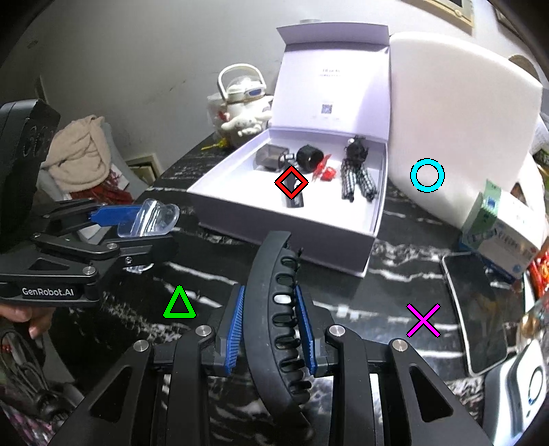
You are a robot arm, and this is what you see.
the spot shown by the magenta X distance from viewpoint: 0.151 m
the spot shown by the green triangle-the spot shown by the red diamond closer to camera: the spot shown by the green triangle
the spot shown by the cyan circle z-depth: 0.227 m
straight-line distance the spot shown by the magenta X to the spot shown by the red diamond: 0.230 m
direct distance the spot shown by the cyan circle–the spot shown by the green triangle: 0.353 m
